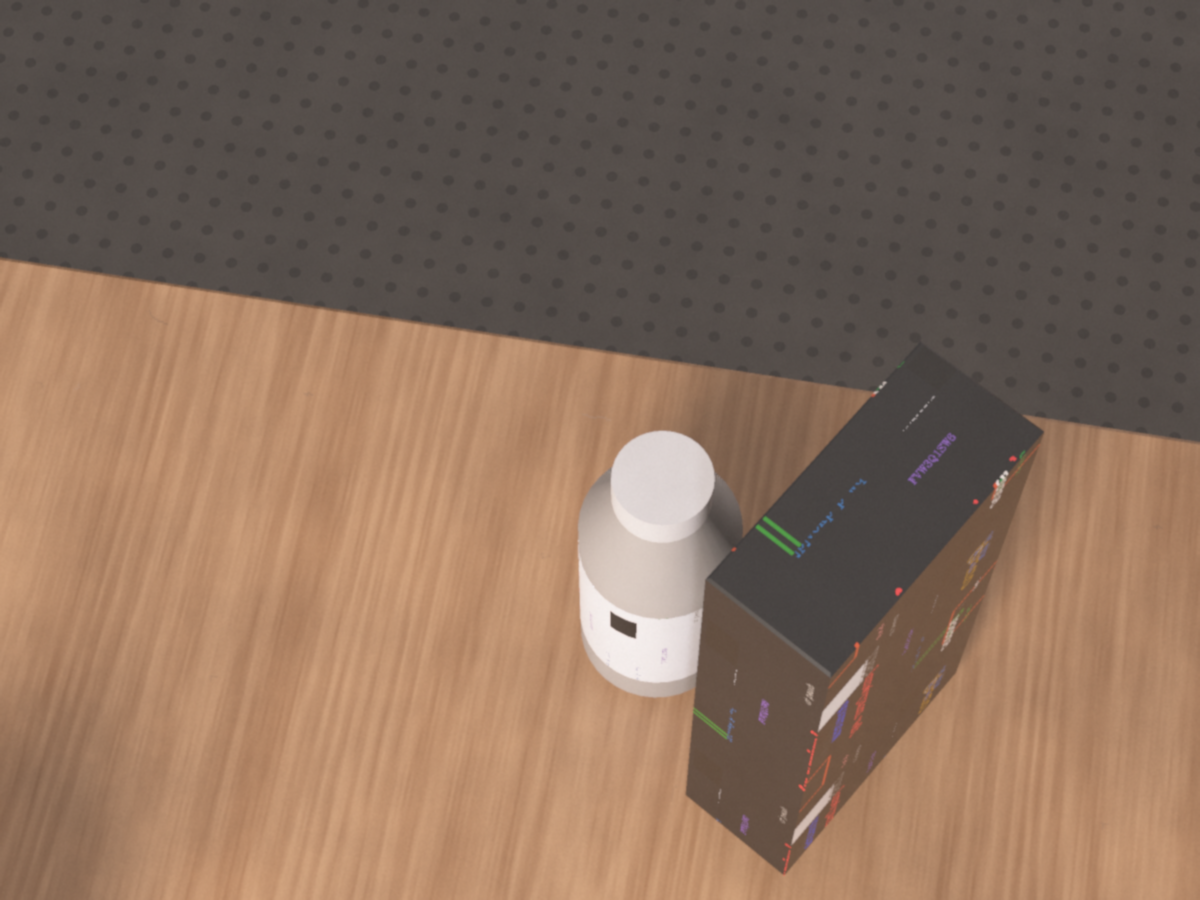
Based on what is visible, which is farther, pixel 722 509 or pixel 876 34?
pixel 876 34

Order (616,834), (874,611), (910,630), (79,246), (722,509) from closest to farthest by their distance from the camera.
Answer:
(874,611) → (910,630) → (722,509) → (616,834) → (79,246)

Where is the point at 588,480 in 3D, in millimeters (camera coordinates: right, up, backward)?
(-4, -10, -872)

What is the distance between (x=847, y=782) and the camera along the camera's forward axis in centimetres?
79.5

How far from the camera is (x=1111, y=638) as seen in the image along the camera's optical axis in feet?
2.782

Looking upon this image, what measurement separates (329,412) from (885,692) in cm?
24.4

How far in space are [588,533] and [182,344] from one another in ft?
0.663

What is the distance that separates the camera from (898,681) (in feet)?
2.444

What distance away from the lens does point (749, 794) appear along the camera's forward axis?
30.40 inches

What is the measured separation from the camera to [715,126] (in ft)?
6.336

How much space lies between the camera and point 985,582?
76.2cm

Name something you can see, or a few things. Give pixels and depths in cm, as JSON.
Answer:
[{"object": "bottle", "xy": [652, 561], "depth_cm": 75.2}]

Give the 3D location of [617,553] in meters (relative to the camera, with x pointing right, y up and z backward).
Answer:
(0.005, -0.031, -0.756)

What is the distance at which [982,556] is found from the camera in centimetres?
72.3

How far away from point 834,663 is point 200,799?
0.269 meters

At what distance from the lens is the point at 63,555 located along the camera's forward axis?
862 millimetres

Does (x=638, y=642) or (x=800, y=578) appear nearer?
(x=800, y=578)

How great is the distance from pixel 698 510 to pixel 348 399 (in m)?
0.193
